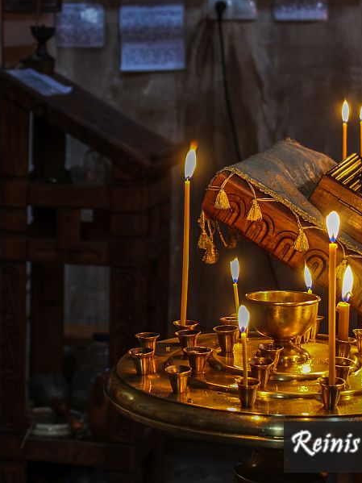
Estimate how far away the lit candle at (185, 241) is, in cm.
237.3
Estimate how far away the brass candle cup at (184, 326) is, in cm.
248.8
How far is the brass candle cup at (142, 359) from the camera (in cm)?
232.8
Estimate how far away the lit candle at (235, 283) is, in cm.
250.5
